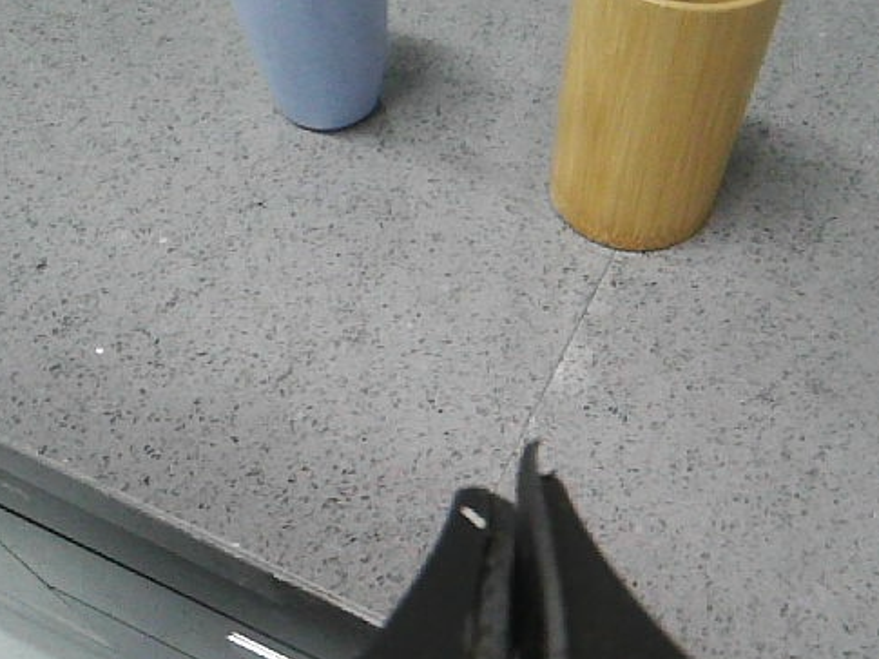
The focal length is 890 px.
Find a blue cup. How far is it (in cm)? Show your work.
Location: (312, 8)
Edge pixels: (236, 13), (384, 10)
Size in pixels = √((384 - 236)² + (13 - 10)²) = 148 px
True size ≈ 6.7 cm
Depth = focal length · true size / size in pixels = 890 · 6.7 / 148 = 40.3 cm
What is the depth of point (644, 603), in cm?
31.7
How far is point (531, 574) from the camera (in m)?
0.091
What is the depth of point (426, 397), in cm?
36.6
